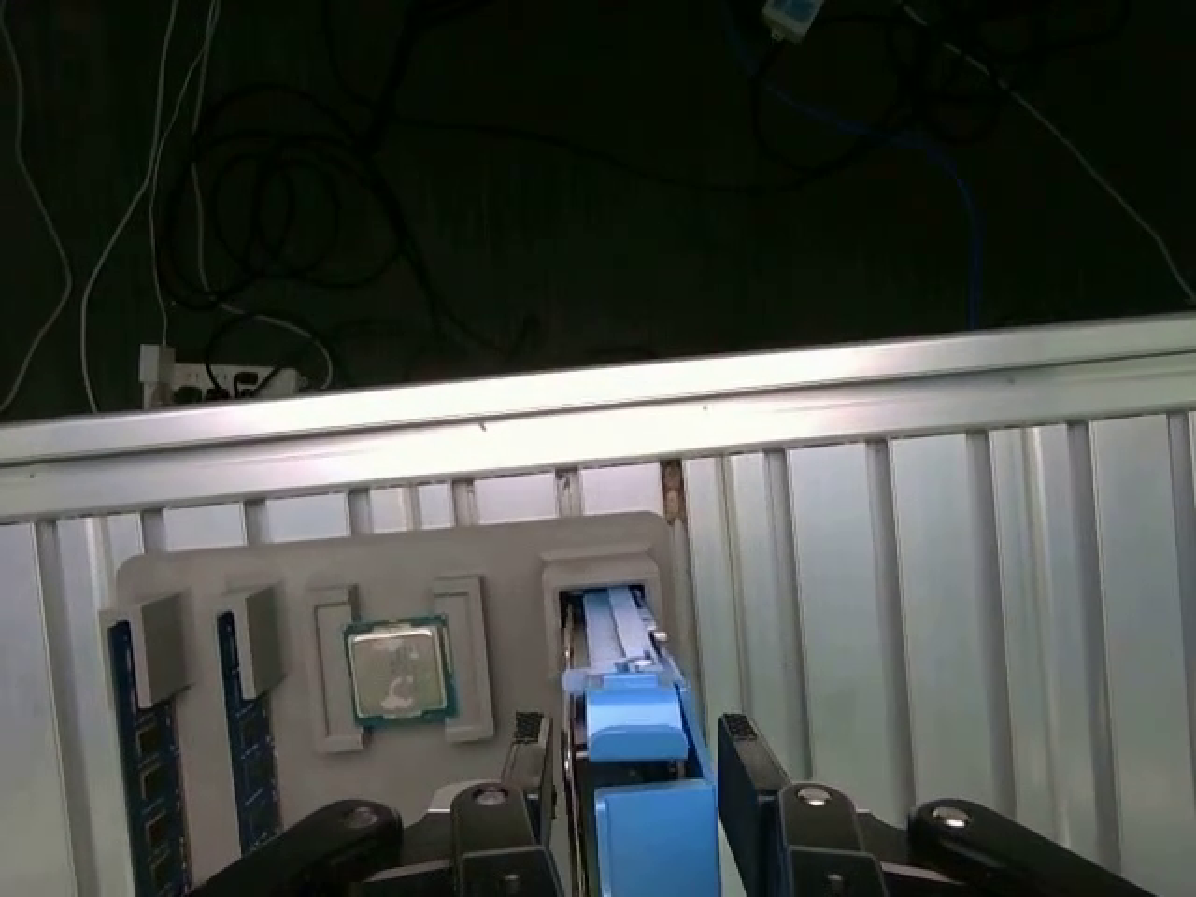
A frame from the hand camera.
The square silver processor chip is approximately 4 centimetres in width.
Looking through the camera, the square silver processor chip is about 26 centimetres away.
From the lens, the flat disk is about 12 centimetres away.
